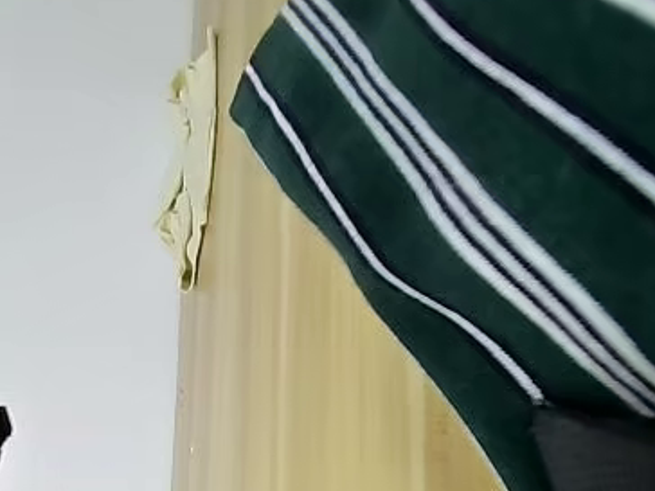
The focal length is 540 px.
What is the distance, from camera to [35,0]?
1.962 ft

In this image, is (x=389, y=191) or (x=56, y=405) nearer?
(x=389, y=191)

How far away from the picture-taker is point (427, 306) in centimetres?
14.4

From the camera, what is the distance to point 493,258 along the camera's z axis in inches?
5.01

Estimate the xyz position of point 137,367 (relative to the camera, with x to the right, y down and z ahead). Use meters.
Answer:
(-0.207, 0.131, 0.563)

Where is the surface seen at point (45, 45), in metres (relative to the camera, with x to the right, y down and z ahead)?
(-0.298, -0.209, 0.594)

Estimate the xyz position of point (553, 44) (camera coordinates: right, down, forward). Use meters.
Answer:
(0.042, -0.037, 0.121)

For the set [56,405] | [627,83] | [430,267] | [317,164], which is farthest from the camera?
[56,405]

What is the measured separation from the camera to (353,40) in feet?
0.608

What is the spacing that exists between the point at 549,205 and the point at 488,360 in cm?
3.5

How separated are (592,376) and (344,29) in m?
0.132

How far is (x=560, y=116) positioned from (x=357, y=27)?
0.086 m

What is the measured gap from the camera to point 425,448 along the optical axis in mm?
150

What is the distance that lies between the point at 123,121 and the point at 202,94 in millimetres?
173

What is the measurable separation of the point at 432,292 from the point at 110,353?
0.503 metres

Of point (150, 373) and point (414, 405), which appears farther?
point (150, 373)

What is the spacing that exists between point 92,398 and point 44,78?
0.343 meters

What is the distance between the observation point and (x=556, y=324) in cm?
11.3

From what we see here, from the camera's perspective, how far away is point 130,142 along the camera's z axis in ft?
2.001

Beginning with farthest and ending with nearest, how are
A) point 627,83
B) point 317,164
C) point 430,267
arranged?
point 317,164, point 430,267, point 627,83

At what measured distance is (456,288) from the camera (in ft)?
0.446

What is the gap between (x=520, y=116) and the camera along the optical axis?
0.126m
